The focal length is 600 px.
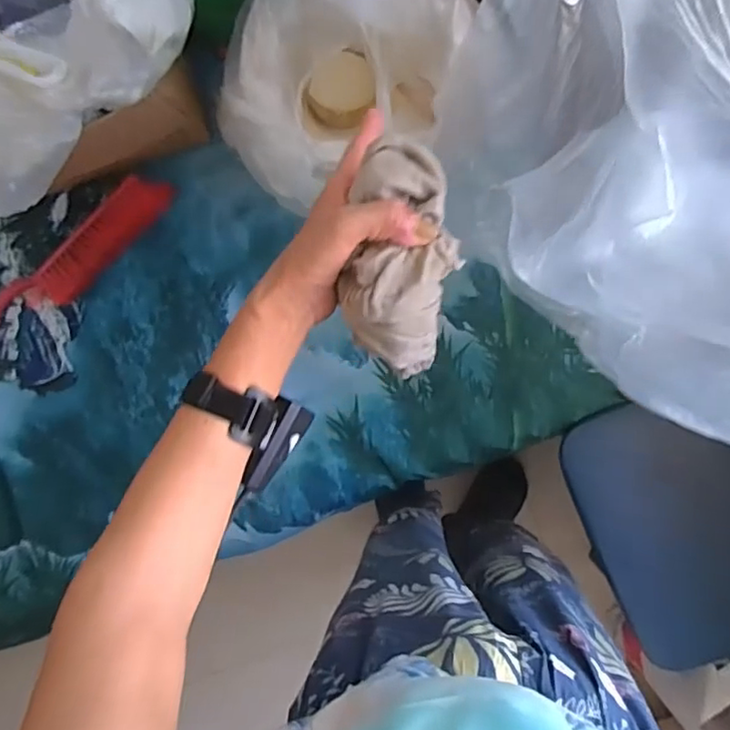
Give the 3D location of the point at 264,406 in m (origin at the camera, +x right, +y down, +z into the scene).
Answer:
(-0.065, 0.027, 0.385)

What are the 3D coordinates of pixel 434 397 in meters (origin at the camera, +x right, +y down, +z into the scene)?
(0.110, 0.051, 0.948)

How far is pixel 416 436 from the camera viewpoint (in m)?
0.95

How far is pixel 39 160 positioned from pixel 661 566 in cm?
101.6

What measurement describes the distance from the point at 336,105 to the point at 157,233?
1.374 ft

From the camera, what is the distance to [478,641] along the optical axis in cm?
44.1

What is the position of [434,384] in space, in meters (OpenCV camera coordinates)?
(0.110, 0.031, 0.948)

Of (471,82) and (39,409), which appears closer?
(471,82)

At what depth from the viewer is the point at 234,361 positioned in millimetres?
377

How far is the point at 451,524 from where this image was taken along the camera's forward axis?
1344 mm

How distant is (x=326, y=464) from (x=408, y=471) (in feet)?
0.43

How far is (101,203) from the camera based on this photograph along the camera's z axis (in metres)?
0.97

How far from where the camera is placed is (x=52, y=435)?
98.7cm

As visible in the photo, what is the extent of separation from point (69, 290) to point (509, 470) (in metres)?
0.93

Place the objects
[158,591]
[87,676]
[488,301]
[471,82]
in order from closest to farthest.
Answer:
1. [87,676]
2. [158,591]
3. [471,82]
4. [488,301]

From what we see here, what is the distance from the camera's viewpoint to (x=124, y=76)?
0.71m

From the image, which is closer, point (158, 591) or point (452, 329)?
point (158, 591)

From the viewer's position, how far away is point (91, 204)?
0.99 meters

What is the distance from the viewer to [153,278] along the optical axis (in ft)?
3.20

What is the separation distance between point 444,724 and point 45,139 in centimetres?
76.8

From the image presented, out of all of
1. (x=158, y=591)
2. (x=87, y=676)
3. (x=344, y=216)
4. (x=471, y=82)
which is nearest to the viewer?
(x=87, y=676)

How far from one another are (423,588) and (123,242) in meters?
0.73

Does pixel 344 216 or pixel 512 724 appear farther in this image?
pixel 344 216
